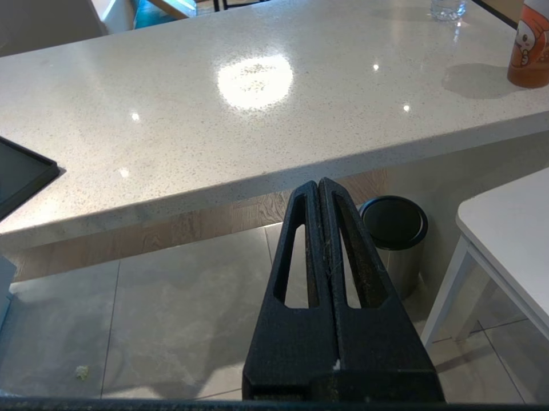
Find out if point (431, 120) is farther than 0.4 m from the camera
yep

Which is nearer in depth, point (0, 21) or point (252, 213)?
point (252, 213)

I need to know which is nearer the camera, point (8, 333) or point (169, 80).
point (169, 80)

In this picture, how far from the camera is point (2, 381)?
1.195 m

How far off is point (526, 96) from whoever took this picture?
0.501 m

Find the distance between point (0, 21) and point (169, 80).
1.967 m

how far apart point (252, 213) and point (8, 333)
0.961 m

